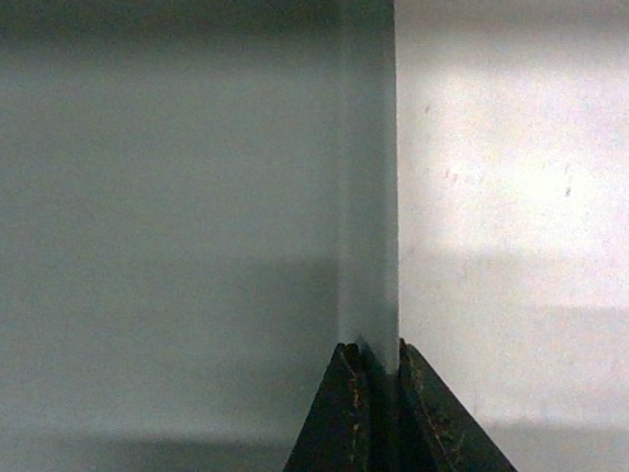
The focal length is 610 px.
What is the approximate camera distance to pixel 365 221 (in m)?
0.111

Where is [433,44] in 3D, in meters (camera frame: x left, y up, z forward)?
(-0.023, 0.038, 0.119)

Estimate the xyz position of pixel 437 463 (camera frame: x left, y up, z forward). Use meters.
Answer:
(-0.014, -0.026, 0.070)

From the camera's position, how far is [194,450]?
10.5 cm

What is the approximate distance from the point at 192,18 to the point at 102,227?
0.043 metres

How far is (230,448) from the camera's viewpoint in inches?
4.14

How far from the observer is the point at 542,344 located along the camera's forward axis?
0.359ft

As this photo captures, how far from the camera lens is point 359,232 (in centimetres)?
11.0

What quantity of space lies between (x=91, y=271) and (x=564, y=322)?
0.086m

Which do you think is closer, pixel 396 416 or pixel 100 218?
pixel 396 416

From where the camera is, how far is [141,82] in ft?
0.376

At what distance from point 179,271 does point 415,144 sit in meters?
0.051

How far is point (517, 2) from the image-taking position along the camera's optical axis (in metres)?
0.119

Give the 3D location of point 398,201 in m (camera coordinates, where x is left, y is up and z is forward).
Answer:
(-0.016, 0.007, 0.116)

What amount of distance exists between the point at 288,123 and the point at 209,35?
23 mm

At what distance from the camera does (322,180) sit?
10.9 centimetres

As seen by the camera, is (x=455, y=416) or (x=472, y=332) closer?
(x=455, y=416)

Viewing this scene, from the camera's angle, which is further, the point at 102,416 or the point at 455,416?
the point at 102,416

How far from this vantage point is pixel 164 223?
111 mm

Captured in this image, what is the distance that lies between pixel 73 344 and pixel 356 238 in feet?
0.177

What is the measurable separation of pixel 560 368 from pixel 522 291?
15 millimetres
